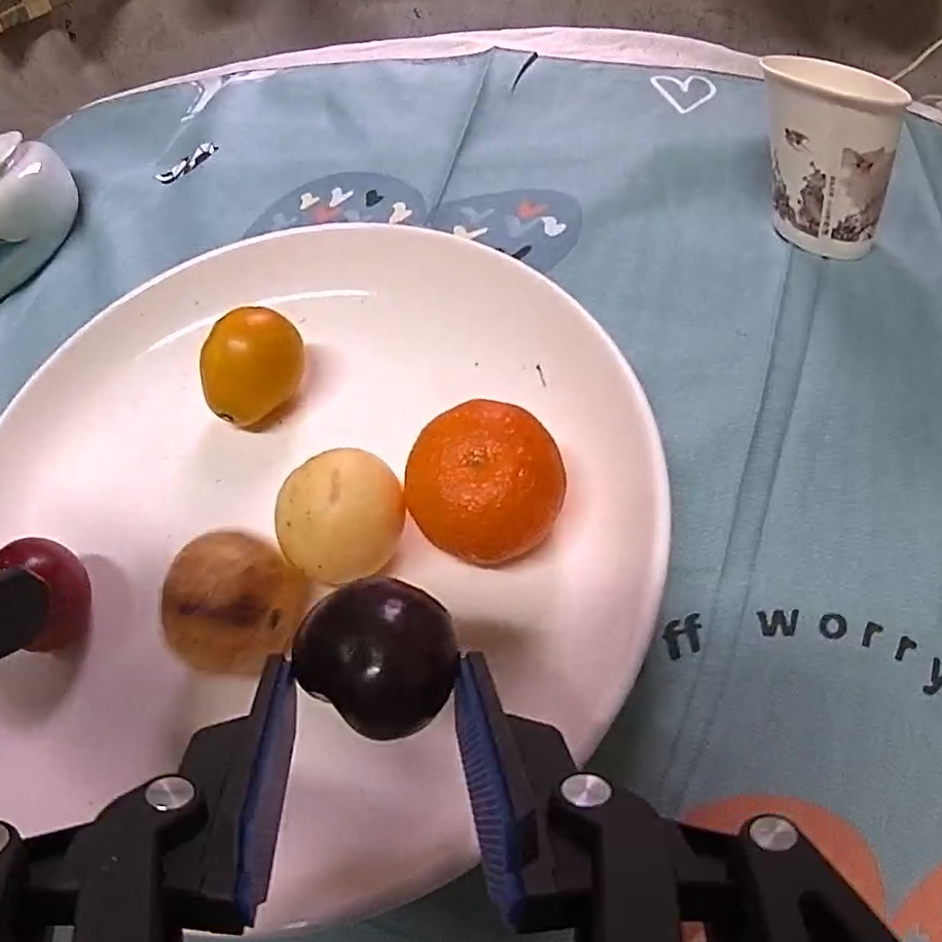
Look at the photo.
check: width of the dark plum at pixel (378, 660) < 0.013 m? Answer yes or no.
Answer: No.
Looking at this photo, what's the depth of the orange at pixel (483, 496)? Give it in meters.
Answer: 0.161 m.
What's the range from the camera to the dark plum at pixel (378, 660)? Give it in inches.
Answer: 4.2 in.
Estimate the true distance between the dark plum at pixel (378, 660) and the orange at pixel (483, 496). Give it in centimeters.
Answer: 6.8 cm.
